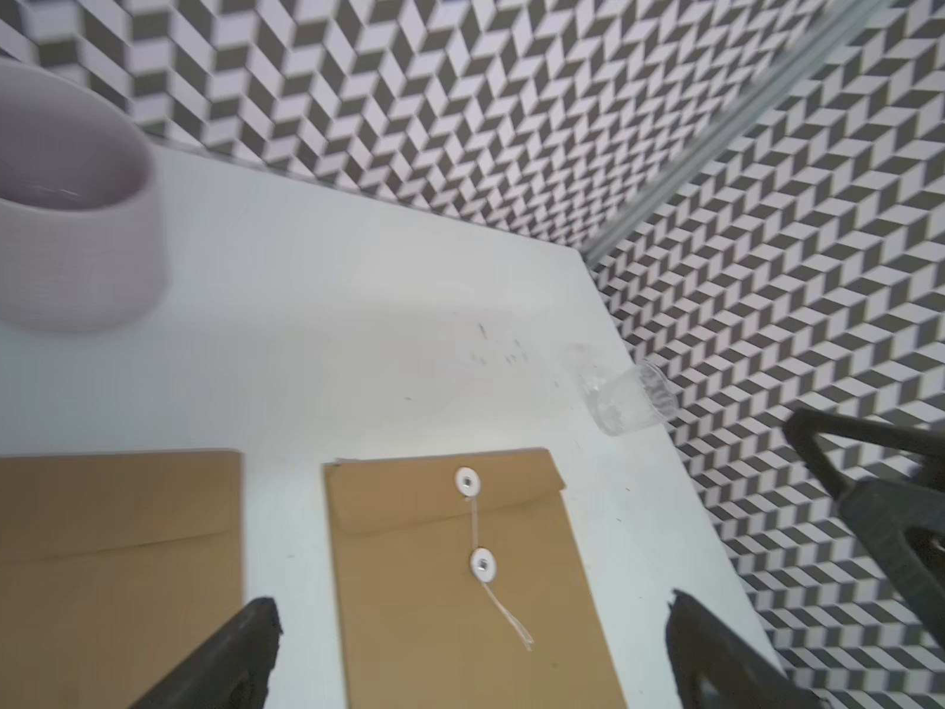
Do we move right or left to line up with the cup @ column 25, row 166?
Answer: left
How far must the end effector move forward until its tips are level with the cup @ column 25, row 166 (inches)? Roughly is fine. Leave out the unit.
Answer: 7
